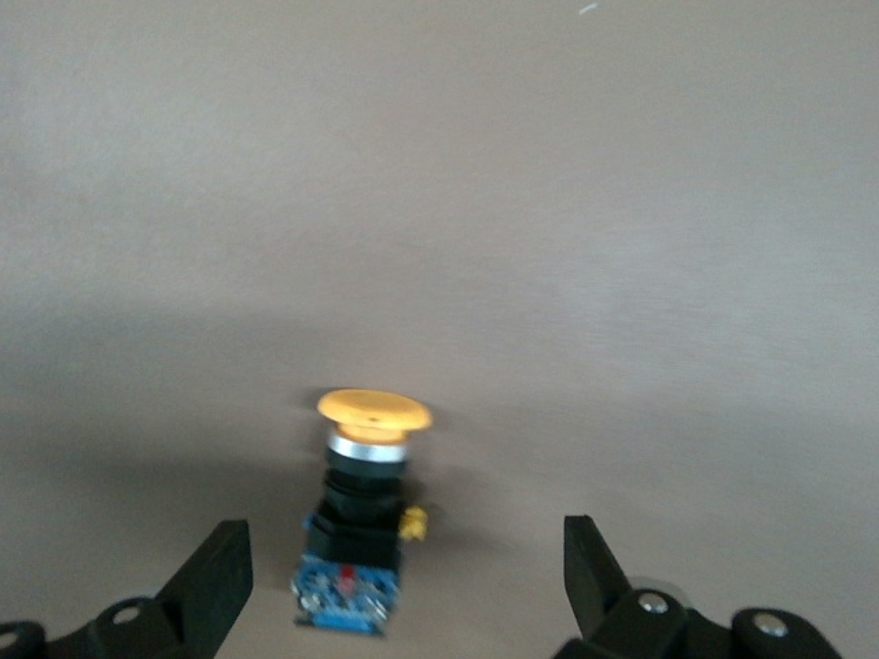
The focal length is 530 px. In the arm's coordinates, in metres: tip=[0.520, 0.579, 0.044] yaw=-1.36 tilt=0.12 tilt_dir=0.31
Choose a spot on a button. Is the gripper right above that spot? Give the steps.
Button: at (361, 516)
Going straight down, the gripper lands at: (415, 483)
Gap right in the picture ≈ -0.019 m
Gap up in the picture ≈ -0.007 m
Picture right, in the arm's axes = (cos(yaw), sin(yaw)) = (cos(-1.36), sin(-1.36)) = (0.209, -0.978)
Picture up, in the arm's axes = (-sin(yaw), cos(yaw)) = (0.978, 0.209)
Move = gap right × picture right + gap up × picture up = -0.019 × (0.209, -0.978) + (-0.007) × (0.978, 0.209) = (-0.011, 0.017) m
New position = tip + move = (0.520, 0.579) + (-0.011, 0.017) = (0.509, 0.596) m
Distance to move = √((-0.011)² + 0.017²) = 0.02025 m
Lined up (within 0.02 m)? 0.02025 ≥ 0.02, so no
